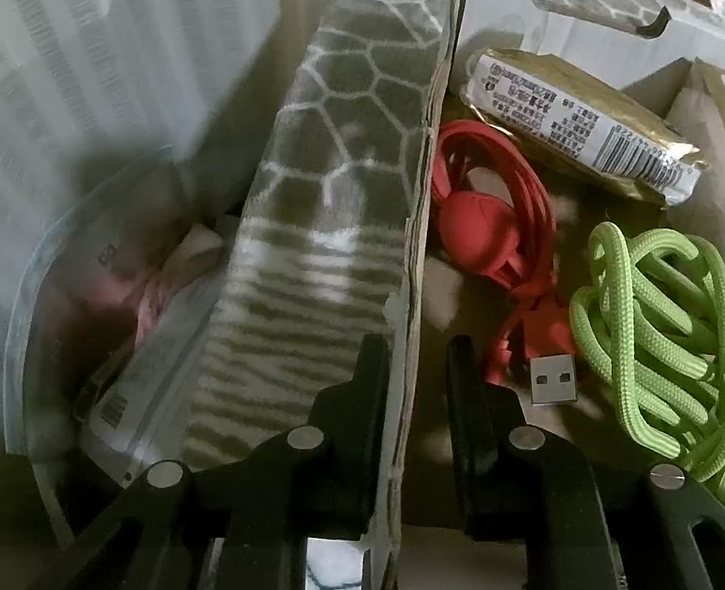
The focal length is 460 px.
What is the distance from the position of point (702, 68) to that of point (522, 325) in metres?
0.119

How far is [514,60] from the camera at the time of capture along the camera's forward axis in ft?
0.357

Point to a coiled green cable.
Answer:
(667,327)

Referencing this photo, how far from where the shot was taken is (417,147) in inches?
6.49

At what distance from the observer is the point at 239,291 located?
0.145 m

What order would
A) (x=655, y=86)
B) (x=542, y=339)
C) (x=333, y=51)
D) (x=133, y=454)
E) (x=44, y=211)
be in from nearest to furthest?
(x=542, y=339) < (x=655, y=86) < (x=333, y=51) < (x=44, y=211) < (x=133, y=454)

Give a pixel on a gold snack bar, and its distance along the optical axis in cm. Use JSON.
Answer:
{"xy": [576, 119], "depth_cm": 10.7}

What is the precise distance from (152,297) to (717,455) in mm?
485

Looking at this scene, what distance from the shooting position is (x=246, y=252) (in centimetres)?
15.0

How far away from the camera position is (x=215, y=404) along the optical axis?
0.432 feet

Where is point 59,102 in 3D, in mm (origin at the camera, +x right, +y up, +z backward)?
(-217, 122, -250)

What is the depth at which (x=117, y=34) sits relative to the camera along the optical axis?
0.242 metres

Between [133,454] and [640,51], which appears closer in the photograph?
[640,51]

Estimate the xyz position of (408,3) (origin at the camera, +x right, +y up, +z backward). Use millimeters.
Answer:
(20, 145, -197)

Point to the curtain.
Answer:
[12,15]

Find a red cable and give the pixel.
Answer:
(489,231)

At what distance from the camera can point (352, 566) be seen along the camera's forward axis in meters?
0.115

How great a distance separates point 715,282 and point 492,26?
112 mm

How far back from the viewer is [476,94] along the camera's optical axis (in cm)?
11.6

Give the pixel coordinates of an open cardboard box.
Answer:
(422,231)

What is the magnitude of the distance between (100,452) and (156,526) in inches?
15.57
